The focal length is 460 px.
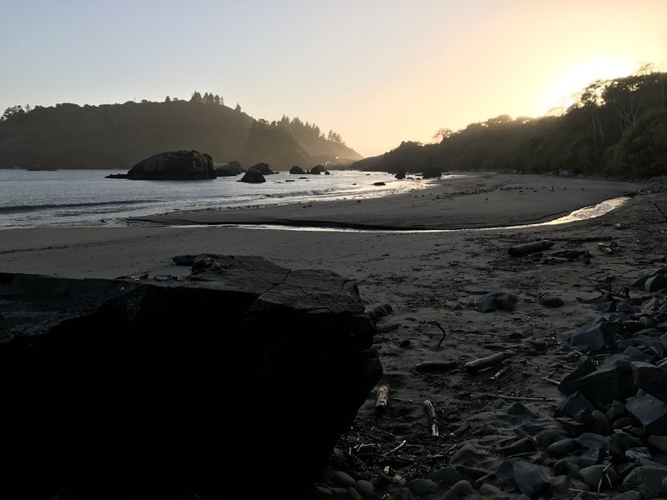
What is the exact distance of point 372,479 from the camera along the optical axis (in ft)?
9.35

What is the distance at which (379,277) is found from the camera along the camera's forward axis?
8133mm

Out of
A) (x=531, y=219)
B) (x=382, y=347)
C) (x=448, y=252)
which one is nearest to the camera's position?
(x=382, y=347)

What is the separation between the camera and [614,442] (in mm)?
2785

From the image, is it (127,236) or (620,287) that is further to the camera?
(127,236)

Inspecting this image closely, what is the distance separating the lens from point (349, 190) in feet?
138

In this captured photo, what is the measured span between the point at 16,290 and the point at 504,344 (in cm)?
428

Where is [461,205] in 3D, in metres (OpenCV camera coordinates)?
(5.98, -2.08, 21.42)

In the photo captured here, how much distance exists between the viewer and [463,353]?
183 inches

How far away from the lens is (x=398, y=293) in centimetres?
696

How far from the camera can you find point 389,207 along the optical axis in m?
21.9

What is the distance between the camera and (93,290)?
2402mm

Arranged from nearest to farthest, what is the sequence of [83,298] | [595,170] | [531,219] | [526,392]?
[83,298] → [526,392] → [531,219] → [595,170]

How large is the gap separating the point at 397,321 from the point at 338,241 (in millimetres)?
6938

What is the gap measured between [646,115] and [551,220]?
101 ft

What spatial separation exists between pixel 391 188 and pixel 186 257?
3546 cm

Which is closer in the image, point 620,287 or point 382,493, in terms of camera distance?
point 382,493

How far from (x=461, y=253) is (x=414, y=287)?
309 centimetres

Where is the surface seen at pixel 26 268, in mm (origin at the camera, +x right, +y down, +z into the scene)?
(-6345, 387, 9469)

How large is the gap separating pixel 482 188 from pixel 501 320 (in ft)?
103

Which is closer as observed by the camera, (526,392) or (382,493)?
(382,493)

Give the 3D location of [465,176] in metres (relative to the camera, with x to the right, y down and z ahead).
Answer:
(19.38, -10.82, 67.25)

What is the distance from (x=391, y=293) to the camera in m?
6.98
